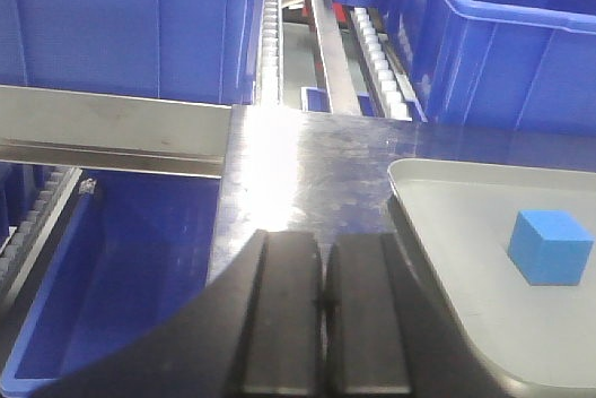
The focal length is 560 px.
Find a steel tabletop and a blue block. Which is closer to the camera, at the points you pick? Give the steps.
Steel tabletop: at (301, 173), depth ≈ 46.5 cm
Blue block: at (551, 245), depth ≈ 34.9 cm
Comparison: 34.9 < 46.5
Closer: blue block
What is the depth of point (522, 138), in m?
0.604
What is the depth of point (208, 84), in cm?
58.7
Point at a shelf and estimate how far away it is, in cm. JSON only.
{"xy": [98, 122], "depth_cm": 58.9}
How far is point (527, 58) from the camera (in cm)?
60.3
